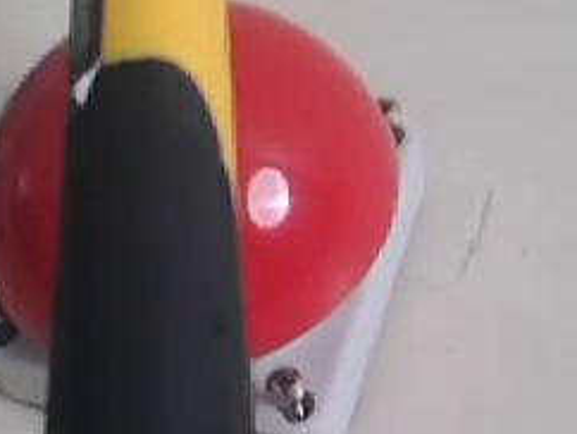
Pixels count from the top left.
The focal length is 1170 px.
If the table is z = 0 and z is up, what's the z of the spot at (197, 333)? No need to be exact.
about 0.16 m
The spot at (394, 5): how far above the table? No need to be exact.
about 0.00 m
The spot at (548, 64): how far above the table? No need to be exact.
about 0.00 m
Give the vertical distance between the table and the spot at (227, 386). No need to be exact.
about 0.16 m
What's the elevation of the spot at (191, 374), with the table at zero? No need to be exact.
about 0.16 m
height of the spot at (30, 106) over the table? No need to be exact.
about 0.07 m
